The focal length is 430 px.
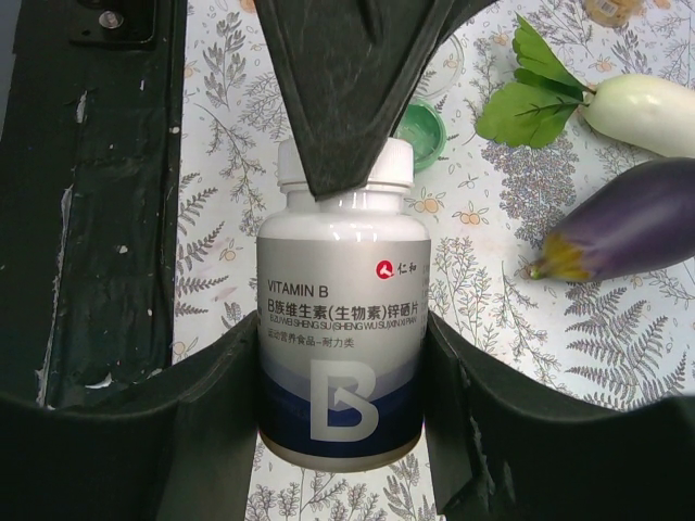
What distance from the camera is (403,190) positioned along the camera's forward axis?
11.5cm

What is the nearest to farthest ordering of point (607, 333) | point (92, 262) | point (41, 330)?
point (41, 330)
point (92, 262)
point (607, 333)

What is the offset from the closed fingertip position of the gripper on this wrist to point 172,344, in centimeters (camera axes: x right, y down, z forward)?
(-11.7, 3.4, 13.6)

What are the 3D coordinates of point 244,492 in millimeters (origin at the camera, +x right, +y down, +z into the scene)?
(-27, 60, 112)

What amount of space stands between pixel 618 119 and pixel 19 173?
477 mm

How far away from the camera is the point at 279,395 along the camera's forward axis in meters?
0.111

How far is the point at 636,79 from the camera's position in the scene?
35.3cm

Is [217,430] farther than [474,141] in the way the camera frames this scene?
No

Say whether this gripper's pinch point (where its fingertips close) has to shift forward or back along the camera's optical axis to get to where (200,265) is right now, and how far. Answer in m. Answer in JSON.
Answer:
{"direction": "forward", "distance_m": 0.155}

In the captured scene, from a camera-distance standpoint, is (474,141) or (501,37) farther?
(501,37)

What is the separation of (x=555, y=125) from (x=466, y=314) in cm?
19.9

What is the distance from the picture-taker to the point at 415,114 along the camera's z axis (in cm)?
36.0

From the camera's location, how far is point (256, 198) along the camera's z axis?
32.8 cm

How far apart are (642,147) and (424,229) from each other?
14.26 inches

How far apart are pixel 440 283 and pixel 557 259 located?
8.3 cm

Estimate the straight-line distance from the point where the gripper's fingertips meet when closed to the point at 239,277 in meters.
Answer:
0.174

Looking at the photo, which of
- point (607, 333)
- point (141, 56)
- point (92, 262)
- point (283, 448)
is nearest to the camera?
point (283, 448)

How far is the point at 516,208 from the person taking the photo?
1.154 feet

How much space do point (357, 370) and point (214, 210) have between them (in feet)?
0.815

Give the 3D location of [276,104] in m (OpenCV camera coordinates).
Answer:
(-0.061, -0.136, 0.360)

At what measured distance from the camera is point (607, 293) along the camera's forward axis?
1.097 ft

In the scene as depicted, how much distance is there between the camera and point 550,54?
14.60 inches

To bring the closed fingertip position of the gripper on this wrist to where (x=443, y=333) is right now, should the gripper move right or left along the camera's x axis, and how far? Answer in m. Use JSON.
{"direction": "right", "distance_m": 0.028}

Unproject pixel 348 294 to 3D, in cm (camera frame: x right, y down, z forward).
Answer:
(0.0, 0.7, 10.3)

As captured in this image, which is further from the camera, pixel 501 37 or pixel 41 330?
pixel 501 37

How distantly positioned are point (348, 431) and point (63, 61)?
403 millimetres

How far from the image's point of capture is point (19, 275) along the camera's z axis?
0.288 metres
